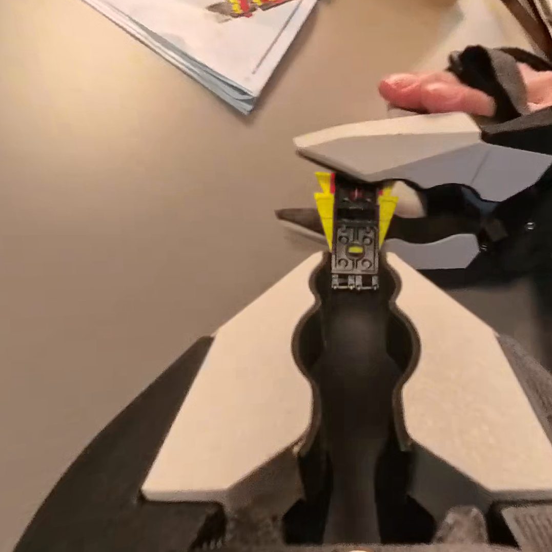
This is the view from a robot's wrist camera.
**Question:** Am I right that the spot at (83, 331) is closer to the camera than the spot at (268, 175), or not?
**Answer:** Yep

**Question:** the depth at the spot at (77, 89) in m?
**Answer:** Around 0.178 metres

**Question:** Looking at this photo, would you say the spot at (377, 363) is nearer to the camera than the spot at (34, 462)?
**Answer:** Nope

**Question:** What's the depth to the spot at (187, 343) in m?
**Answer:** Around 0.155 metres

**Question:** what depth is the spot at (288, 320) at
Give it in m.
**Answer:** Around 0.101 metres

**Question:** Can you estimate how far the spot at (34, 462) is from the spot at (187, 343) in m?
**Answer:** Around 0.052 metres

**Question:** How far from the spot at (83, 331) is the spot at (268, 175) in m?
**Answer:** Around 0.106 metres

